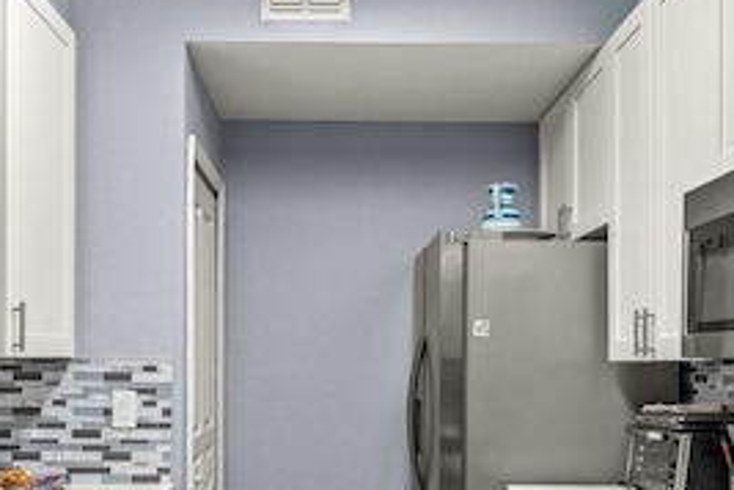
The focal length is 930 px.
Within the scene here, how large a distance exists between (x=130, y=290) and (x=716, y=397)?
188cm

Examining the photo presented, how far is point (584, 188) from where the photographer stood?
336 centimetres

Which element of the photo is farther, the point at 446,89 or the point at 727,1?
the point at 446,89

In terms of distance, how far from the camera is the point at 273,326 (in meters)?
4.04

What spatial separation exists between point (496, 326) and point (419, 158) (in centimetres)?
129

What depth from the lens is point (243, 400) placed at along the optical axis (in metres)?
3.99

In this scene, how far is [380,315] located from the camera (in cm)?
405

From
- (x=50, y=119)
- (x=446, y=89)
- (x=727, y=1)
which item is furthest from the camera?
(x=446, y=89)

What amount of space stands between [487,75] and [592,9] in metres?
0.44

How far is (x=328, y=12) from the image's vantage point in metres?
3.20

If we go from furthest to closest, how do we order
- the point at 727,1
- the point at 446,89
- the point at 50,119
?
1. the point at 446,89
2. the point at 50,119
3. the point at 727,1

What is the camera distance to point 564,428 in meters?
3.00

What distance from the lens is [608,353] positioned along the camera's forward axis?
301 cm

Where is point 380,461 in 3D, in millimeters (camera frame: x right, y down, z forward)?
(59, 941, 3964)

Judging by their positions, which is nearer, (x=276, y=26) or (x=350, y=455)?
(x=276, y=26)

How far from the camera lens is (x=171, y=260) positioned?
3044mm

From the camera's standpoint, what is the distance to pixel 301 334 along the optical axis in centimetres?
403

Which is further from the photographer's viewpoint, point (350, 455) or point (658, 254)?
point (350, 455)

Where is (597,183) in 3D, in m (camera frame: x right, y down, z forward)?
(0.76, -0.19, 3.18)

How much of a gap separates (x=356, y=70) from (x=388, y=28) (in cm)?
29

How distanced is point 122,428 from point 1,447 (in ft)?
1.32

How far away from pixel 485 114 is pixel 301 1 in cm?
112

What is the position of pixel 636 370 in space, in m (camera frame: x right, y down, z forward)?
(0.88, 0.41, 3.04)
